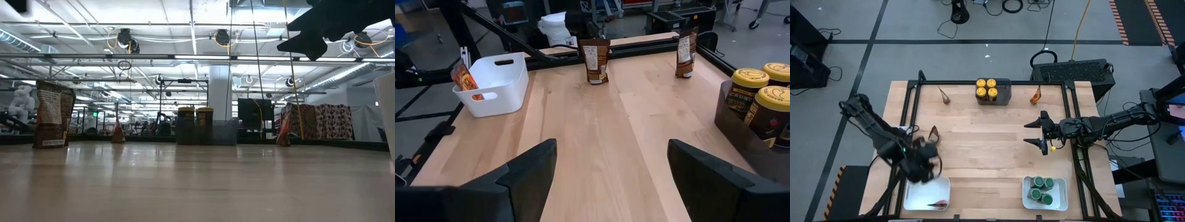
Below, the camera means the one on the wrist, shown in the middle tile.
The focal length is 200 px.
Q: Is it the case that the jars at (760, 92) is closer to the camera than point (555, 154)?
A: No.
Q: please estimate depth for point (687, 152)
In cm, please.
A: 8.7 centimetres.
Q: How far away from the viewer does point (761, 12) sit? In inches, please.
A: 112.4 inches.
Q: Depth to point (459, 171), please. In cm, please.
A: 36.7 centimetres.
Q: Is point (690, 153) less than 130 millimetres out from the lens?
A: Yes.
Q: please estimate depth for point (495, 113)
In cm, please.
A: 48.4 centimetres.
